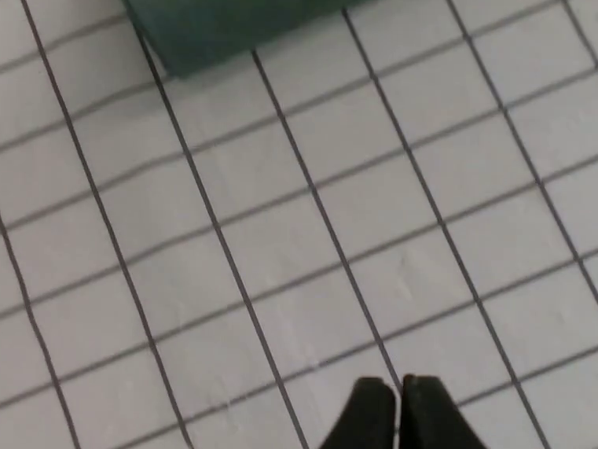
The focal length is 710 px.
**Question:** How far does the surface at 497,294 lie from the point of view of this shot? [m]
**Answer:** Looks like 0.302 metres.

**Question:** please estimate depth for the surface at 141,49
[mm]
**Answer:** Close to 356 millimetres.

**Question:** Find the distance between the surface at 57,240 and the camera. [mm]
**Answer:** Close to 344 millimetres.

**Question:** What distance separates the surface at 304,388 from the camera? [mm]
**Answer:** Depth: 309 millimetres.

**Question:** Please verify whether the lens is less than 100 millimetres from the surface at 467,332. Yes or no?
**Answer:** no

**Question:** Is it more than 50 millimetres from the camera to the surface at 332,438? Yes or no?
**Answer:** yes

